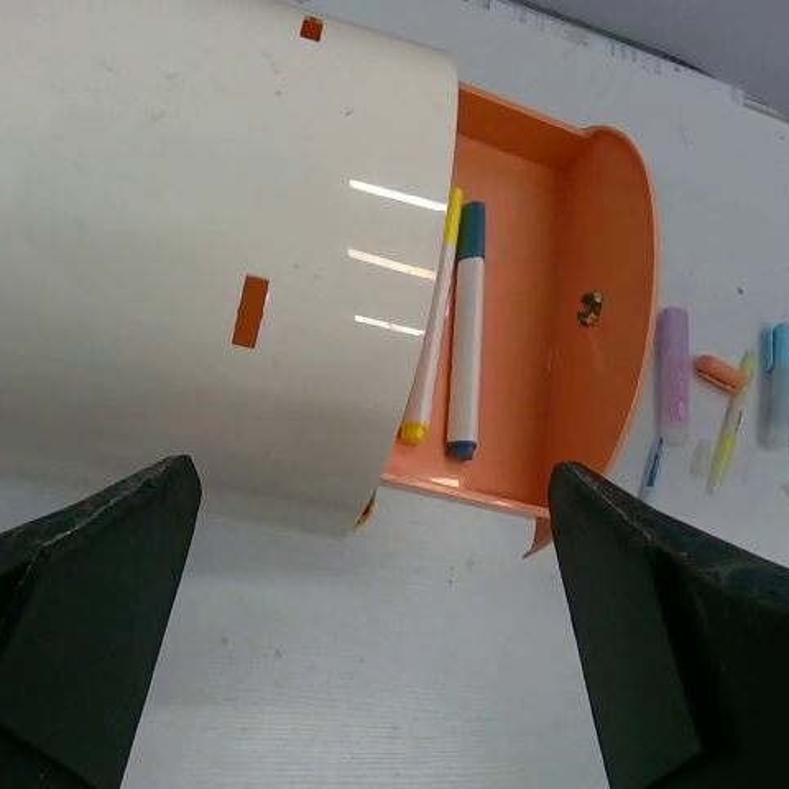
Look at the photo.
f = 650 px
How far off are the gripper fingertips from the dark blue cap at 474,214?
19.3 cm
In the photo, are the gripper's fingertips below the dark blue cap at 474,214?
yes
